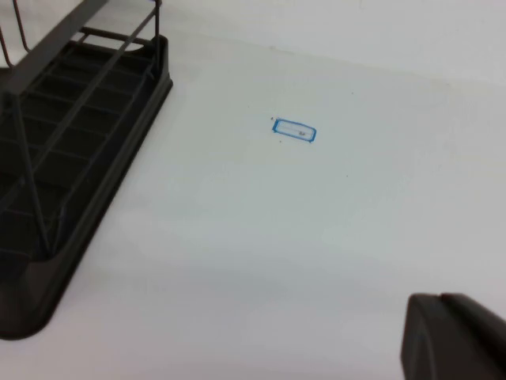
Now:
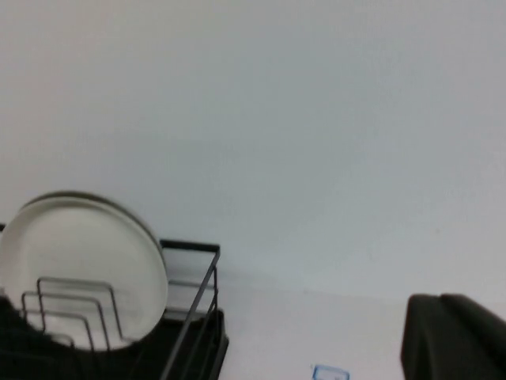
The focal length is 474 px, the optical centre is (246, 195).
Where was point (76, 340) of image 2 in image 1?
out of view
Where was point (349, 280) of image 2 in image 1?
[326, 37]
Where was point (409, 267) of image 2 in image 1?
[403, 24]
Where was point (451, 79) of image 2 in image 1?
out of view
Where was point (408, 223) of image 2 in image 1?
out of view
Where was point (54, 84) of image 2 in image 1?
out of view
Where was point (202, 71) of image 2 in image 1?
out of view
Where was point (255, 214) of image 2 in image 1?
out of view
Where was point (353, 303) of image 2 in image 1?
[327, 66]
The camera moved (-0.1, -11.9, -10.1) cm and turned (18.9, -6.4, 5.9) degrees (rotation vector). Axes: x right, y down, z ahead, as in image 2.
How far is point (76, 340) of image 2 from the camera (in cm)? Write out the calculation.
In image 1: out of view, so can't triangulate
Estimated depth ~ 48.3 cm
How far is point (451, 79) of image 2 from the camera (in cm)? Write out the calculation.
In image 1: out of view, so can't triangulate
Estimated depth ~ 50.8 cm
